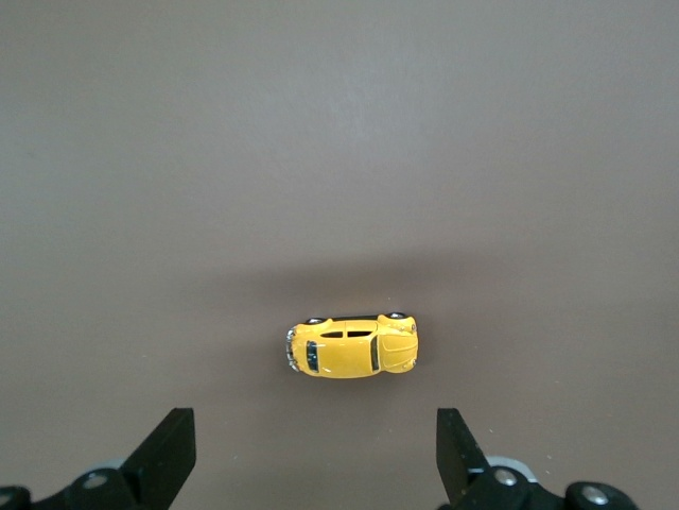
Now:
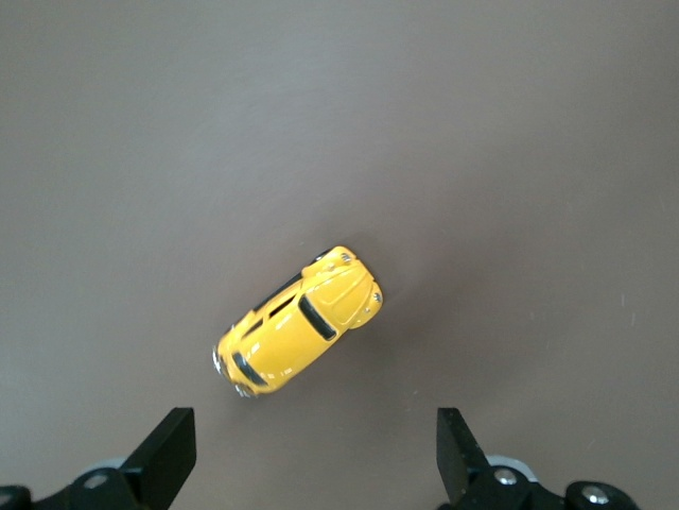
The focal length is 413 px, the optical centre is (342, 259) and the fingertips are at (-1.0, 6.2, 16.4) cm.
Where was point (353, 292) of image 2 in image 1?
[403, 352]
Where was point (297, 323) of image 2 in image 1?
[363, 350]
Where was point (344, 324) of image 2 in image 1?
[386, 367]
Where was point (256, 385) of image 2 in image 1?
[309, 367]
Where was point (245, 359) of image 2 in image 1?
[315, 349]
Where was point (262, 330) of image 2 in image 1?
[338, 341]
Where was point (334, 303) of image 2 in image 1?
[389, 351]
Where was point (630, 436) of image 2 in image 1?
out of view
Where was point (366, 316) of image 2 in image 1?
[401, 369]
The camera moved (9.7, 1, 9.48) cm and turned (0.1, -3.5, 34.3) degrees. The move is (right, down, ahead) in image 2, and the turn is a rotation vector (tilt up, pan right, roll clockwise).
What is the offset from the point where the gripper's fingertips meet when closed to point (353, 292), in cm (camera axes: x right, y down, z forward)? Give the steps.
Same point in image 1: (403, 352)
Lens distortion: small
With the camera's turn undone = (403, 352) rotated by (-0.1, 3.5, -34.3) degrees = (470, 295)
Parallax in x = 470 - 353 = 117 px
Pixels from centre = 470 - 342 = 128 px
Depth = (focal length * move right - pixels from centre * move ahead) / parallax = (413 * 9.7 - 128 * 9.48) / 117 = (4006.1 - 1213.44) / 117 = 2792.66 / 117 = 23.9 cm
Right of the camera = (x - centre x) * depth / focal length = (353 - 342) * 23.9 / 413 = 0.6 cm
Down from the camera = (y - centre y) * depth / focal length = (292 - 259) * 23.9 / 413 = 1.9 cm
From the fingertips = (right, down, depth) - fingertips = (0.6, 1.9, 23.9) - (-1.0, 6.2, 16.4) = (1.6, -4.3, 7.5) cm
Between the fingers? no
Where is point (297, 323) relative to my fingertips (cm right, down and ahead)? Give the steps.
Same point in image 1: (363, 350)
Lens distortion: small
With the camera's turn undone = (363, 350) rotated by (-0.1, 3.5, -34.3) degrees = (435, 316)
Parallax in x = 435 - 297 = 138 px
Pixels from centre = 435 - 342 = 93 px
Depth = (focal length * move right - pixels from centre * move ahead) / parallax = (413 * 9.7 - 93 * 9.48) / 138 = (4006.1 - 881.64) / 138 = 3124.46 / 138 = 22.6 cm
Right of the camera = (x - centre x) * depth / focal length = (297 - 342) * 22.6 / 413 = -2.5 cm
Down from the camera = (y - centre y) * depth / focal length = (323 - 259) * 22.6 / 413 = 3.5 cm
From the fingertips = (right, down, depth) - fingertips = (-2.5, 3.5, 22.6) - (-1.0, 6.2, 16.4) = (-1.5, -2.7, 6.2) cm
Between the fingers? no
